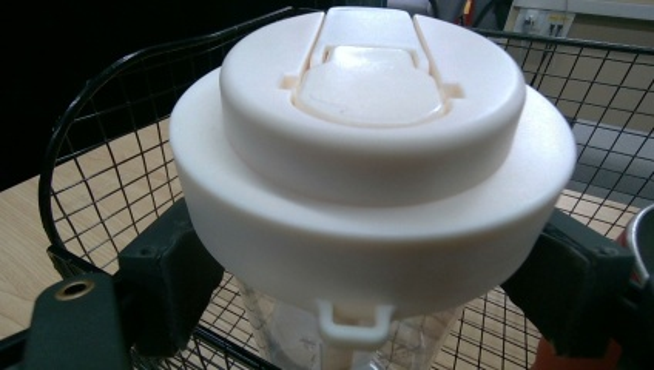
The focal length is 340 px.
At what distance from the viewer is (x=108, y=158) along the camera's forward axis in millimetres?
388

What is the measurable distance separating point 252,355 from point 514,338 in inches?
7.52

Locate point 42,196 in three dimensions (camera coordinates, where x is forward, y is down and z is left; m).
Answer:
(0.138, 0.004, 0.118)

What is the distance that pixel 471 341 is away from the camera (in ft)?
0.693

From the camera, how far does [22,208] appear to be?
30.6cm

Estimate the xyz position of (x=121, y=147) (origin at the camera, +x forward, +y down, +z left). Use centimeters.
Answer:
(41.0, -4.8, 25.2)

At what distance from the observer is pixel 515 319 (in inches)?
8.93

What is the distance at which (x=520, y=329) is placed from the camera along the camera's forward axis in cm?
22.1

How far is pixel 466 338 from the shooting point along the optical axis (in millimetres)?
213

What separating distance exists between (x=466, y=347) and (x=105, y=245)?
288mm

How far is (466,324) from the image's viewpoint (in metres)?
0.221

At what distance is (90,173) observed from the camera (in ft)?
1.190

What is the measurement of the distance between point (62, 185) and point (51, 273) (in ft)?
0.417

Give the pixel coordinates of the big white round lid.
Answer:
(370, 171)
